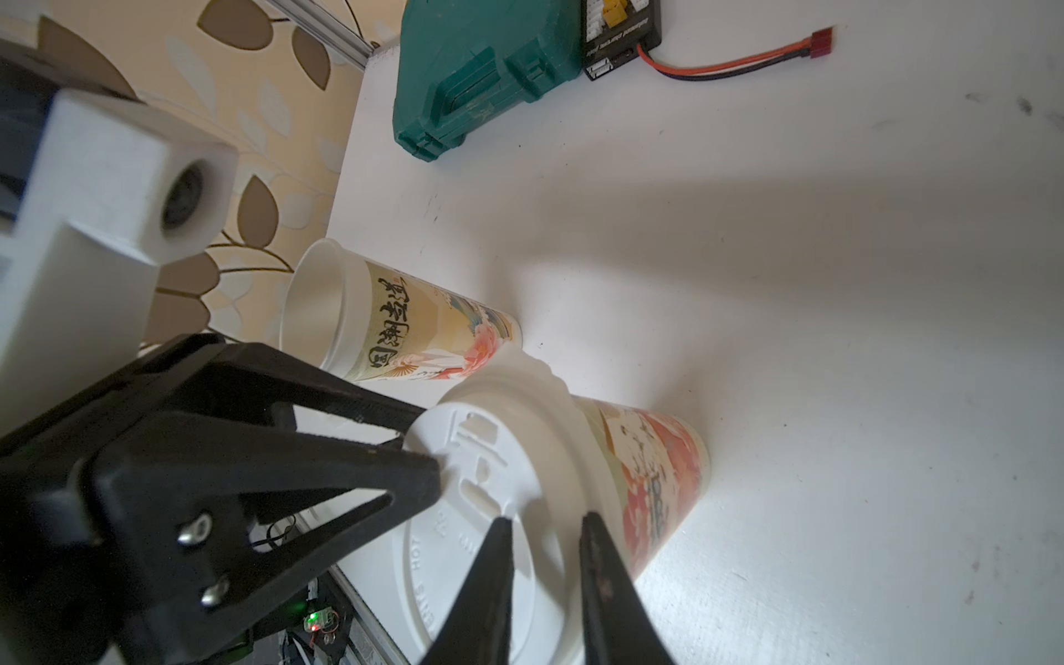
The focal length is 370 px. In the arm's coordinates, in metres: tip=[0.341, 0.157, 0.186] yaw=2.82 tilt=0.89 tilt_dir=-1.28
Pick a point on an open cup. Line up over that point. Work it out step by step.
Open cup: at (413, 328)
Going straight down, the gripper lands at: (557, 531)
Error right in the image ~ -0.150 m
Error up in the image ~ 0.081 m
Image right, in the arm's axes = (cos(yaw), sin(yaw)) = (cos(2.82), sin(2.82)) = (-0.949, 0.316)
Image up, in the arm's axes = (-sin(yaw), cos(yaw)) = (-0.316, -0.949)
Move = error right * image right + error up * image up = -0.150 * (-0.949, 0.316) + 0.081 * (-0.316, -0.949) = (0.117, -0.124) m
Goal = tip + move = (0.341, 0.157) + (0.117, -0.124) = (0.458, 0.033) m
Distance to move = sqrt(0.117**2 + (-0.124)**2) = 0.170 m
Lined up before the move (within 0.02 m)? 0.170 >= 0.02, so no
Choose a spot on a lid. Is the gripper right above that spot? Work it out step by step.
Lid: at (459, 519)
Going straight down, the gripper lands at: (557, 531)
Error right in the image ~ -0.040 m
Error up in the image ~ -0.003 m
Image right, in the arm's axes = (cos(yaw), sin(yaw)) = (cos(2.82), sin(2.82)) = (-0.949, 0.316)
Image up, in the arm's axes = (-sin(yaw), cos(yaw)) = (-0.316, -0.949)
Move = error right * image right + error up * image up = -0.040 * (-0.949, 0.316) + (-0.003) * (-0.316, -0.949) = (0.039, -0.010) m
Goal = tip + move = (0.341, 0.157) + (0.039, -0.010) = (0.380, 0.147) m
Distance to move = sqrt(0.039**2 + (-0.010)**2) = 0.040 m
Lined up (within 0.02 m)? 0.040 >= 0.02, so no
